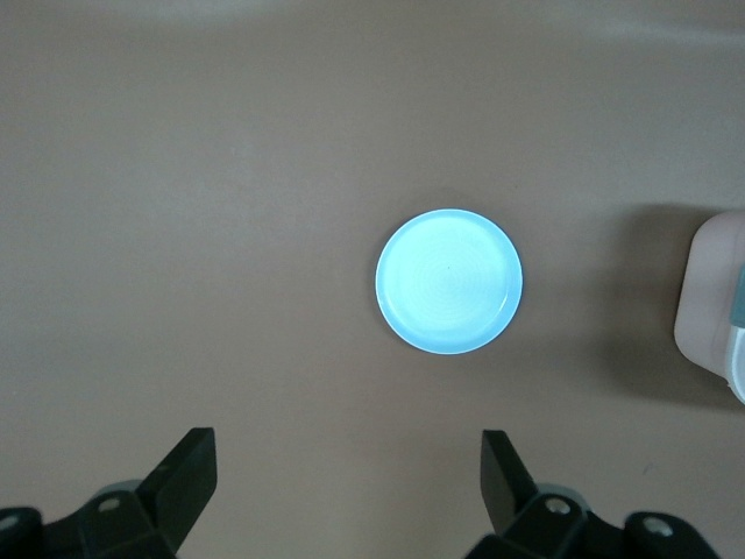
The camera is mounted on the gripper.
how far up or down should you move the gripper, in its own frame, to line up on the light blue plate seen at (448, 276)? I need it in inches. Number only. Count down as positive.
-1.4
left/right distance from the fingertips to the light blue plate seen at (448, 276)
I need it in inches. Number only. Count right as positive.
4.1
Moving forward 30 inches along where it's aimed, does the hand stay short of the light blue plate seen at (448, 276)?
no
